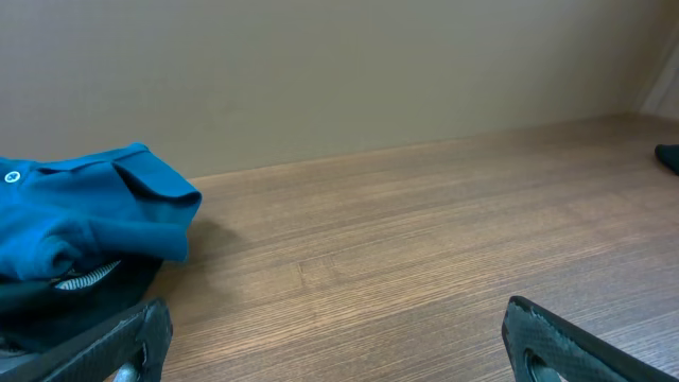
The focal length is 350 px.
the blue fabric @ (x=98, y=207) lateral offset from the jaws ... Left 19.8 cm.
